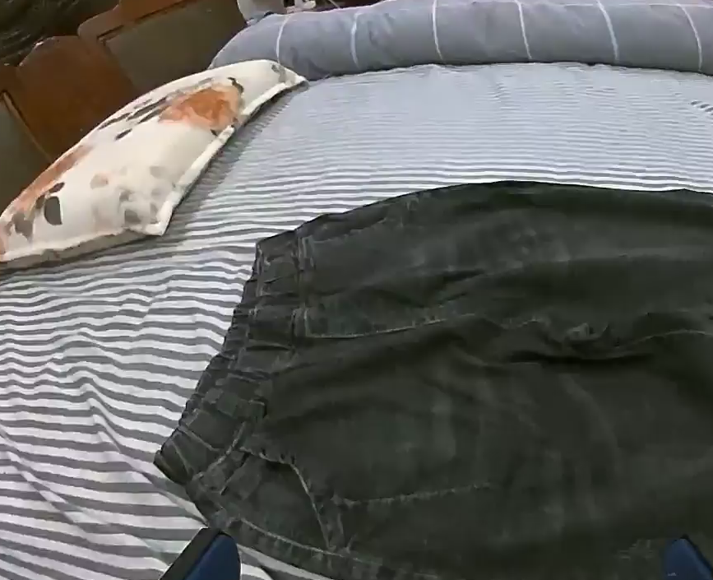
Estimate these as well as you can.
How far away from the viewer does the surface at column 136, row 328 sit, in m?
0.52 m.

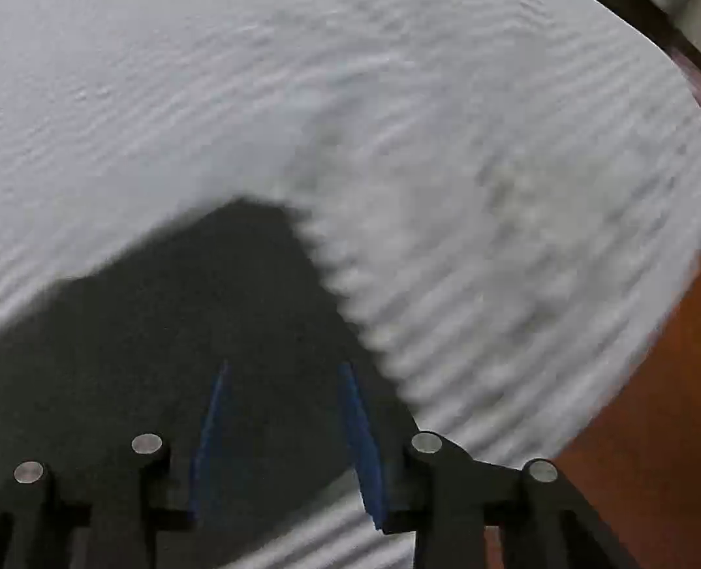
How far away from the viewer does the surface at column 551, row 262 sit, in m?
0.21 m.

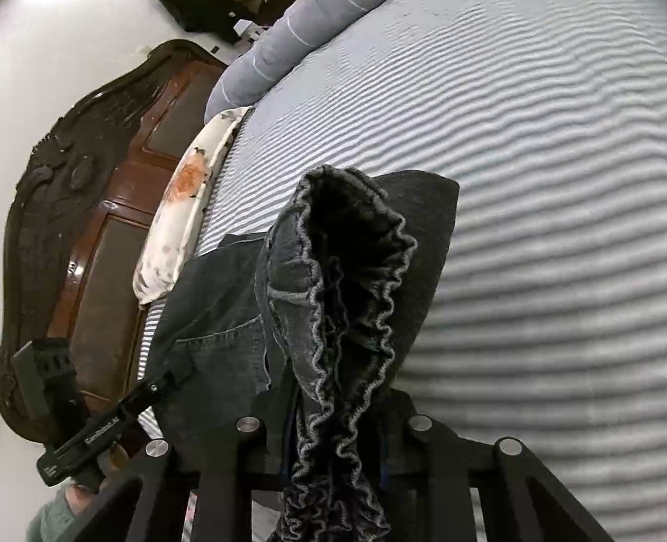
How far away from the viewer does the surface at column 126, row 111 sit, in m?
1.06 m.

